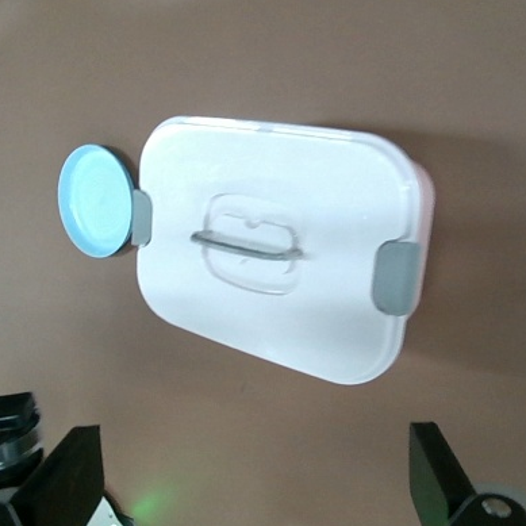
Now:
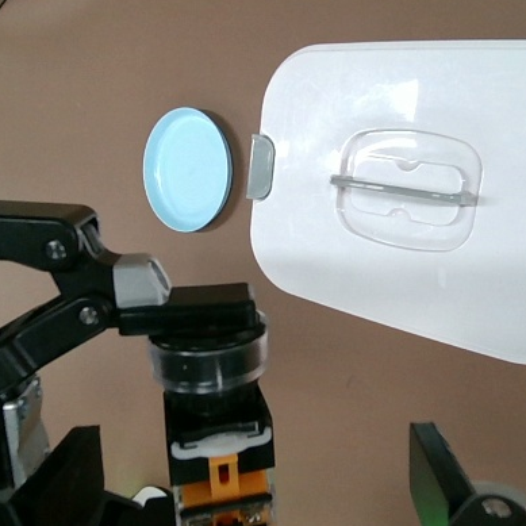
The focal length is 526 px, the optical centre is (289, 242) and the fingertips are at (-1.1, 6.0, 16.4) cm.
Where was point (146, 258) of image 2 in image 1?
out of view
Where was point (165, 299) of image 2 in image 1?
out of view
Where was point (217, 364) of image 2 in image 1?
[4, 451]
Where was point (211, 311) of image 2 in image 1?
out of view
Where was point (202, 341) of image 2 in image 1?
out of view
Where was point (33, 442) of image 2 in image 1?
out of view
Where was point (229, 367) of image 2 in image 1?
[13, 451]
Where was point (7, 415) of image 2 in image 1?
out of view
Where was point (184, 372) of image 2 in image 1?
out of view
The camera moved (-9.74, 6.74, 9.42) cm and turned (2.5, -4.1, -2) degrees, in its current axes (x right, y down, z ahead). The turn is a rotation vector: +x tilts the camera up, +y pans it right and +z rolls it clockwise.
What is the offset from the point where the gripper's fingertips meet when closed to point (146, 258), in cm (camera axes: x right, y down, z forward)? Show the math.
Match in image 1: out of view, so can't triangulate
Estimated depth ≈ 15.1 cm
Right of the camera = (x − centre x) × depth / focal length = (146 − 289) × 15.1 / 526 = -4.1 cm
Down from the camera = (y − centre y) × depth / focal length = (258 − 242) × 15.1 / 526 = 0.5 cm
From the fingertips = (right, down, depth) − fingertips = (-4.1, 0.5, 15.1) − (-1.1, 6.0, 16.4) = (-3.0, -5.5, -1.3) cm
Between the fingers? no
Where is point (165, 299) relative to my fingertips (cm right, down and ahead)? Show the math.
Match in image 1: out of view, so can't triangulate
Estimated depth ≈ 14.8 cm
Right of the camera = (x − centre x) × depth / focal length = (165 − 289) × 14.8 / 526 = -3.5 cm
Down from the camera = (y − centre y) × depth / focal length = (299 − 242) × 14.8 / 526 = 1.6 cm
From the fingertips = (right, down, depth) − fingertips = (-3.5, 1.6, 14.8) − (-1.1, 6.0, 16.4) = (-2.4, -4.4, -1.6) cm
Between the fingers? no
